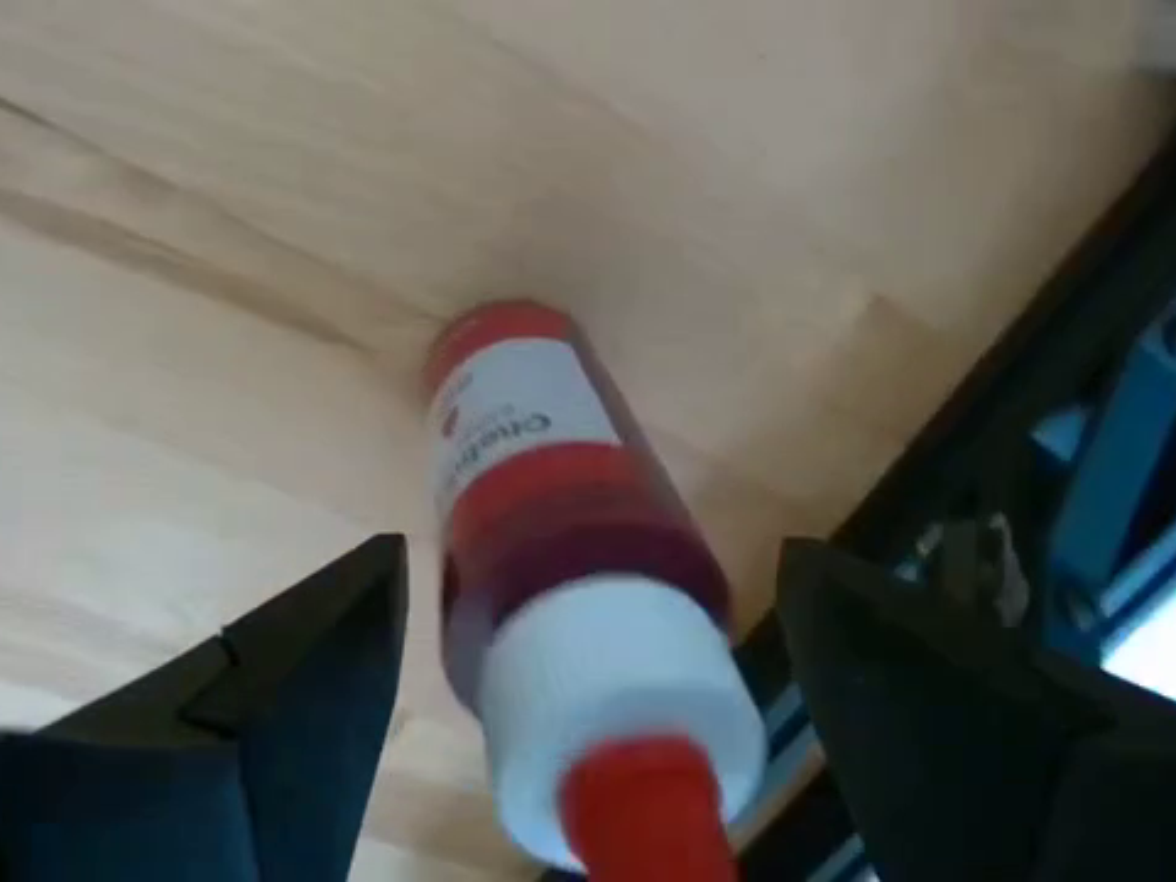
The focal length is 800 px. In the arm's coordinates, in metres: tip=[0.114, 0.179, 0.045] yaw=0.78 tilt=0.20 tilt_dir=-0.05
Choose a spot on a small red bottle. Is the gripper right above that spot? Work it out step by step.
Small red bottle: at (589, 660)
Spot straight below the gripper: (605, 574)
Error right in the picture ≈ -0.009 m
Error up in the picture ≈ 0.014 m (measured parallel to the ground, though from here the point appears below the landing spot)
Picture right, in the arm's axes = (cos(yaw), sin(yaw)) = (cos(0.78), sin(0.78)) = (0.711, 0.703)
Picture up, in the arm's axes = (-sin(yaw), cos(yaw)) = (-0.703, 0.711)
Move = error right × picture right + error up × picture up = -0.009 × (0.711, 0.703) + 0.014 × (-0.703, 0.711) = (-0.016, 0.004) m
Target = tip + move = (0.114, 0.179) + (-0.016, 0.004) = (0.098, 0.183) m
Length of the move = √((-0.016)² + 0.004²) = 0.016 m
Lined up (within 0.02 m)? 0.016 < 0.02, so yes
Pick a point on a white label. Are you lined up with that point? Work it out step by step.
White label: at (518, 403)
Spot straight below the gripper: (605, 574)
Error right in the picture ≈ -0.010 m
Error up in the picture ≈ 0.018 m
Picture right, in the arm's axes = (cos(yaw), sin(yaw)) = (cos(0.78), sin(0.78)) = (0.711, 0.703)
Picture up, in the arm's axes = (-sin(yaw), cos(yaw)) = (-0.703, 0.711)
Move = error right × picture right + error up × picture up = -0.010 × (0.711, 0.703) + 0.018 × (-0.703, 0.711) = (-0.020, 0.006) m
Target = tip + move = (0.114, 0.179) + (-0.020, 0.006) = (0.094, 0.185) m
Length of the move = √((-0.020)² + 0.006²) = 0.021 m
Lined up (within 0.02 m)? 0.021 ≥ 0.02, so no
